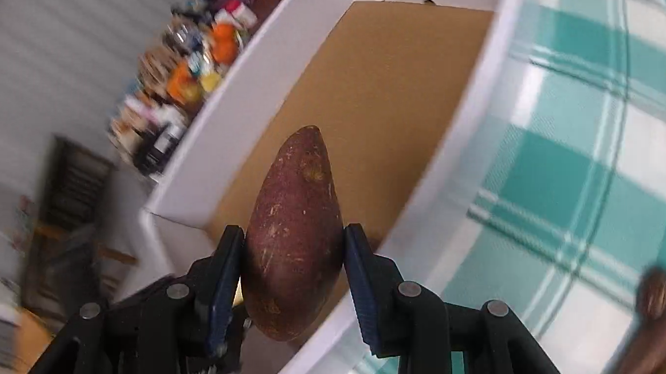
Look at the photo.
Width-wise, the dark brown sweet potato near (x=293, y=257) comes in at 3.6 centimeters.
